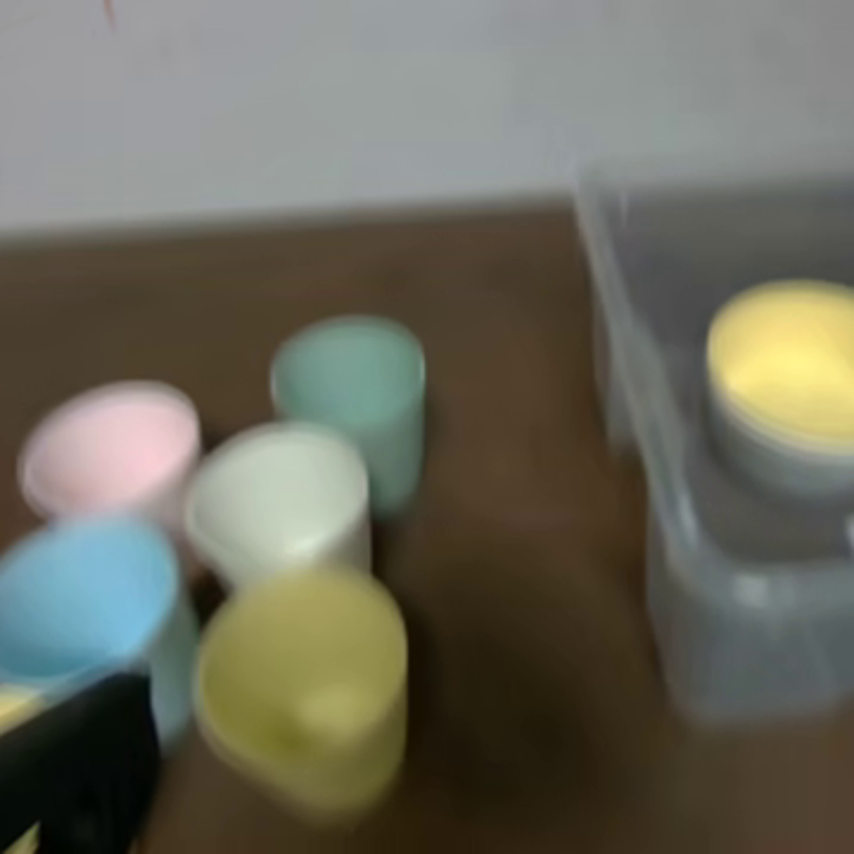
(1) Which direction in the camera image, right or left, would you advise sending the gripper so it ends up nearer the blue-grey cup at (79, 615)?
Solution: left
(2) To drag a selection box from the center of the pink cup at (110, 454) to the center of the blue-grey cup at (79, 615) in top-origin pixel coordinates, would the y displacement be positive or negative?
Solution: positive
